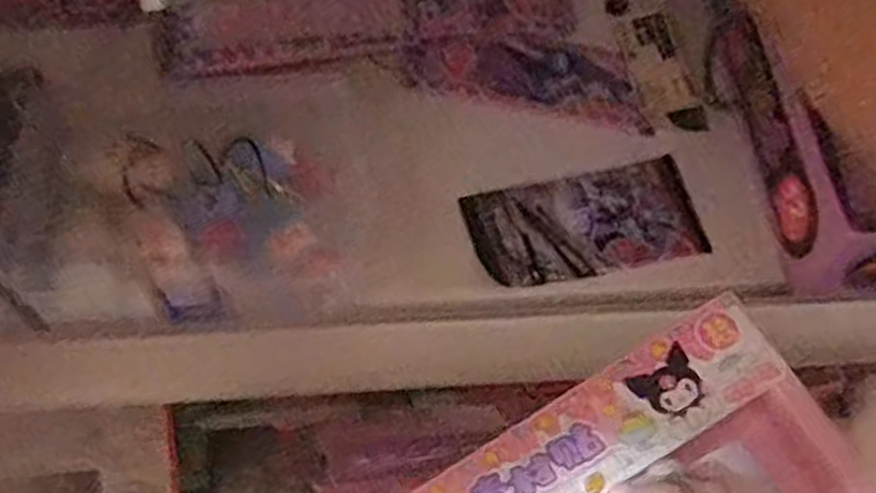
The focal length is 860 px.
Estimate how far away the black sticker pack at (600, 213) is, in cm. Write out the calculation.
Edges: (471, 248), (693, 205)
True span: about 12.0 cm
Apparent span = sqrt((693 - 471)^2 + (248 - 205)^2) = 226 px
Depth = focal length * true span / apparent span = 860 * 12.0 / 226 = 45.7 cm
